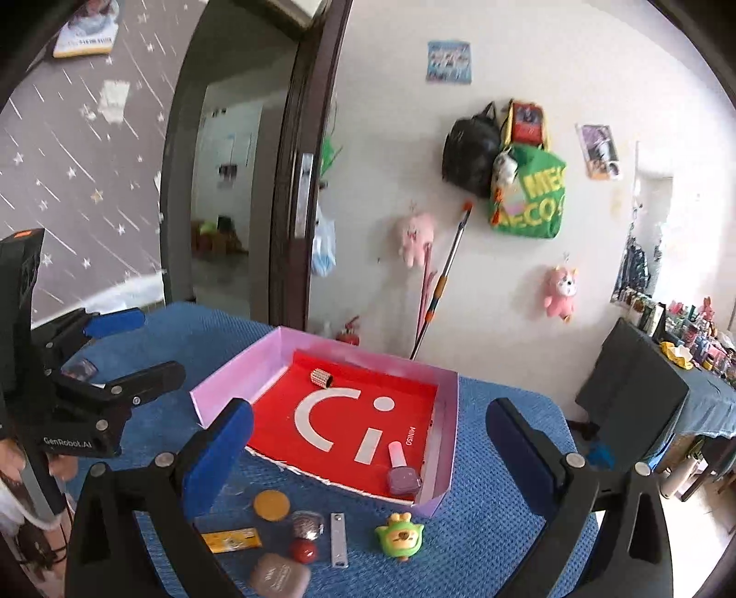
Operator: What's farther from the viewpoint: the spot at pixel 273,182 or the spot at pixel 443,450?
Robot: the spot at pixel 273,182
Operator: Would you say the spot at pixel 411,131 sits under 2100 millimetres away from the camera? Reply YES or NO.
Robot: YES
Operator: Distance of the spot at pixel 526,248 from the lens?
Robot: 1103 millimetres
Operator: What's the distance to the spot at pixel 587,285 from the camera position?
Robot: 1054 millimetres
